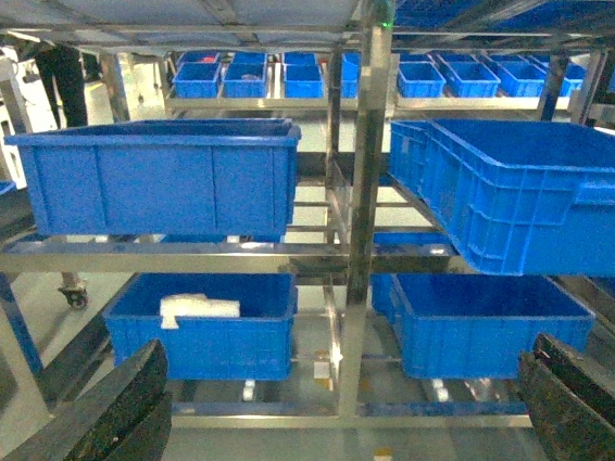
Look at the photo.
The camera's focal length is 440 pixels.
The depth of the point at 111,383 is 3.2 in.
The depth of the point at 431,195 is 34.5 in.
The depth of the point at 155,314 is 45.2 in.
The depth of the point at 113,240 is 31.2 in.
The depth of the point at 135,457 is 3.3 in.
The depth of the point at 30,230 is 32.6 in.
